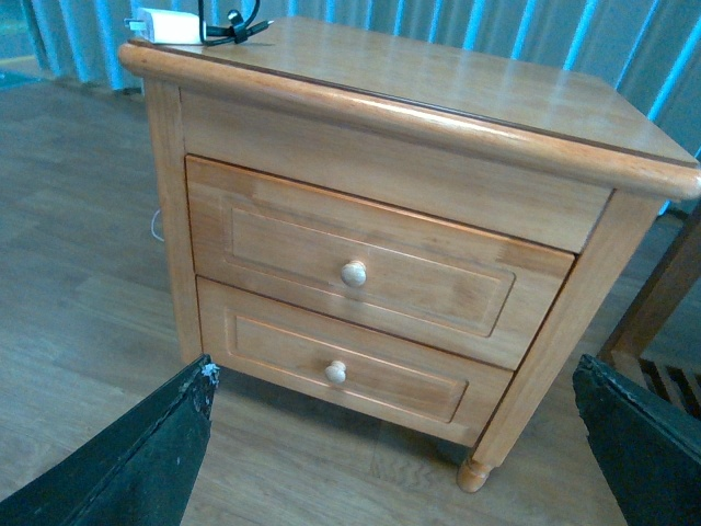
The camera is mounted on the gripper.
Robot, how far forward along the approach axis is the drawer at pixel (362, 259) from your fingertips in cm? 30
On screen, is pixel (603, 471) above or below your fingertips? below
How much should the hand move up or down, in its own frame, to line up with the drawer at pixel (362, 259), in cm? 14 down
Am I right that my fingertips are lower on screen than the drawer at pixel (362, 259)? yes
